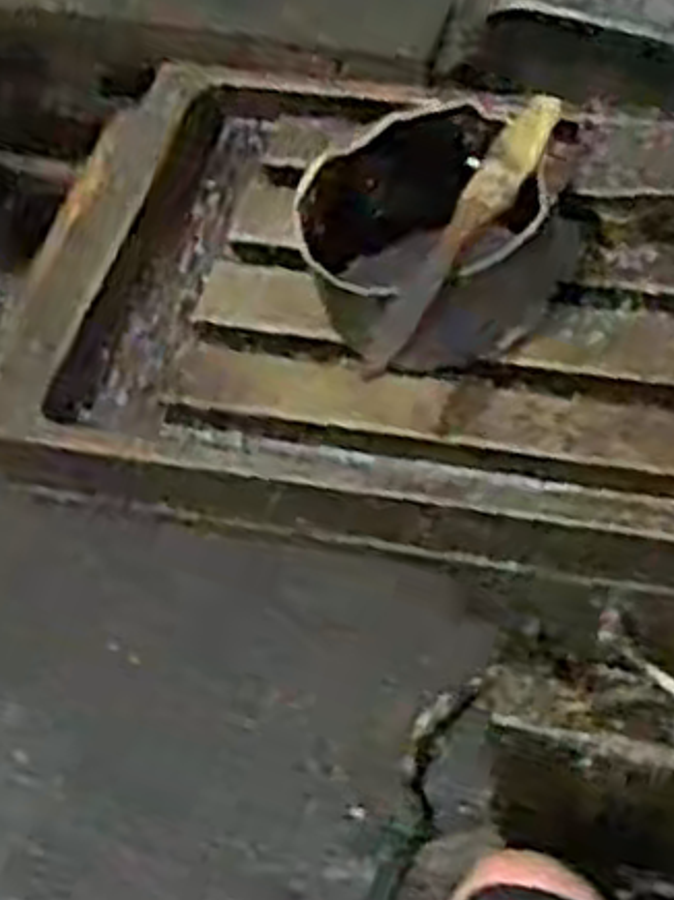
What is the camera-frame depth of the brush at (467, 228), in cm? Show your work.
Edges: (558, 99), (361, 368)
Actual span across the line of sight ≈ 13.7 cm
Span in pixels = √((558 - 361)² + (368 - 99)²) = 333 px
Focal length ≈ 1430 px
Distance = focal length × actual span / span in pixels = 1430 × 13.7 / 333 = 58.8 cm
